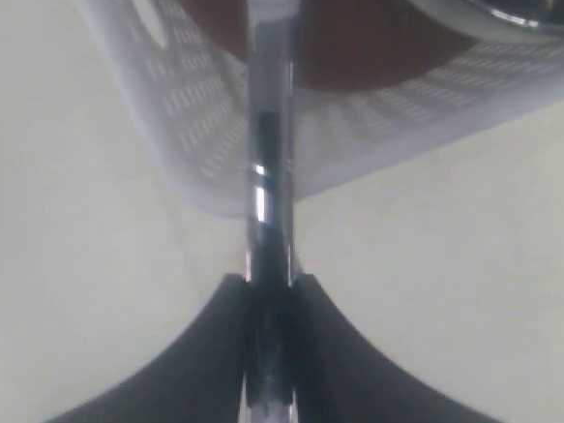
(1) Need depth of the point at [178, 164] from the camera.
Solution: 20.8 centimeters.
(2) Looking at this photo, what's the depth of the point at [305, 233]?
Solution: 21.6 centimeters.
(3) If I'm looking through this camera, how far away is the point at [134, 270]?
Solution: 22.4 centimeters.
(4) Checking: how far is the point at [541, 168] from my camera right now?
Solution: 20.7 centimeters.
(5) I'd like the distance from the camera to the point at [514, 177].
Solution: 20.8 centimeters.
